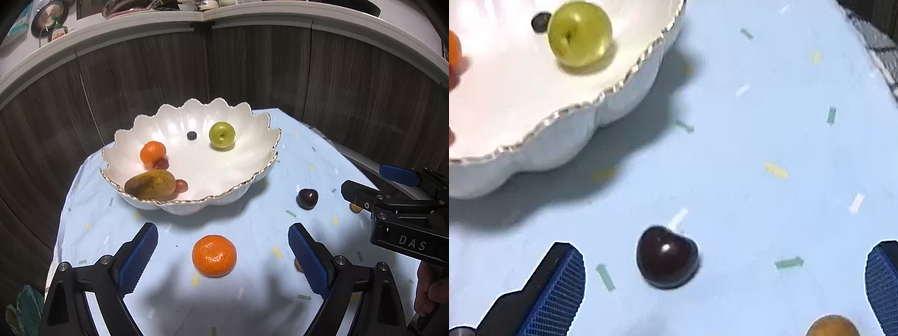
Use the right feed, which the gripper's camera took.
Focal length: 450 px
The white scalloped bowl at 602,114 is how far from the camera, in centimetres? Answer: Maybe 23.1 cm.
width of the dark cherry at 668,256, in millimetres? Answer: About 30 mm across.
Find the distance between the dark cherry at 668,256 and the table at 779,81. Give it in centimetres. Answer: My estimate is 16.3 cm.
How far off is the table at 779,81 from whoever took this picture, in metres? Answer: Somewhere near 0.312 m.
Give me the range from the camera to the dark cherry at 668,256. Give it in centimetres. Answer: Around 19.2 cm.
